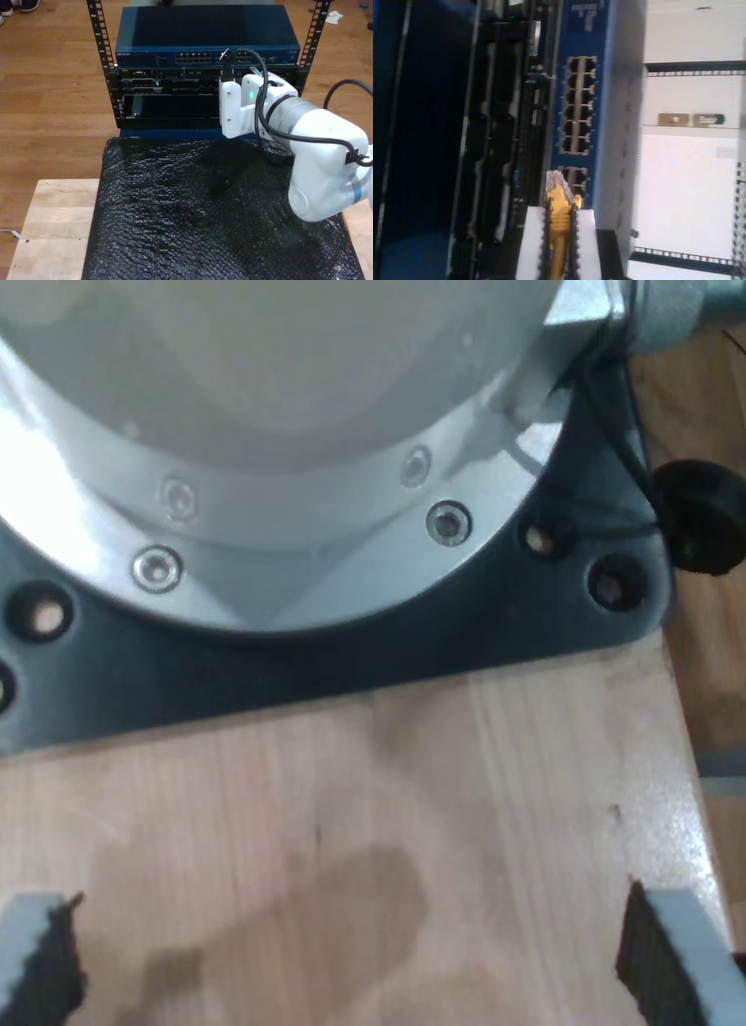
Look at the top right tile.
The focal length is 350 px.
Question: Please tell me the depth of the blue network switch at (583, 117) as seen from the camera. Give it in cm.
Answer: 31.3

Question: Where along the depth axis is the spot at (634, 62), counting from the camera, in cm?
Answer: 44.5

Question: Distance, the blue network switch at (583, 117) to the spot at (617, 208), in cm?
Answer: 13.9

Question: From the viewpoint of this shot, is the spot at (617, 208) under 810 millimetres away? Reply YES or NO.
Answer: YES.

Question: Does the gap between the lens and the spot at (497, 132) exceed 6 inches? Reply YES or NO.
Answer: YES.

